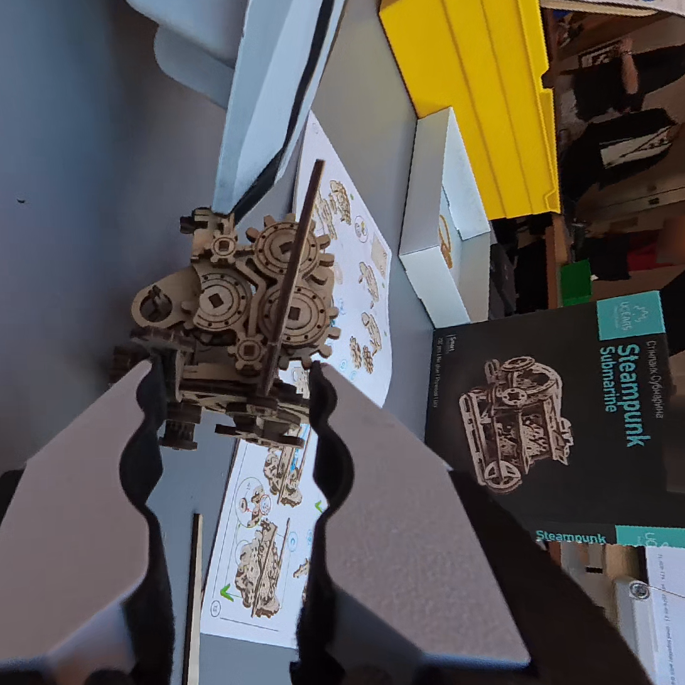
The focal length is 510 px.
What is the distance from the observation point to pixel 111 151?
0.18m

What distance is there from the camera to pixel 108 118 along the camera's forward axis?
0.599 ft

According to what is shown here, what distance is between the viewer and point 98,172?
0.569 ft

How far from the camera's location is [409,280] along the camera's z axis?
47.9 centimetres

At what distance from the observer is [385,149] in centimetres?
46.2

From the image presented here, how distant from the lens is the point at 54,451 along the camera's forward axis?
0.09m

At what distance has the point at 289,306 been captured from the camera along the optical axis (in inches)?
5.59
